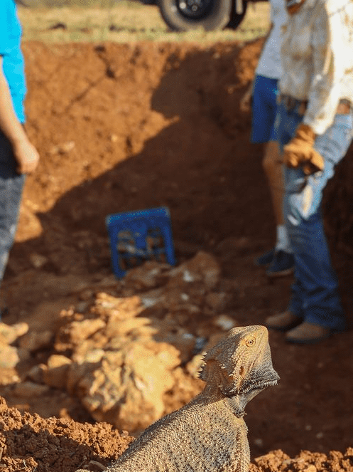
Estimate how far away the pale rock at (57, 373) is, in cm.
581.6
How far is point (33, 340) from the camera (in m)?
6.38
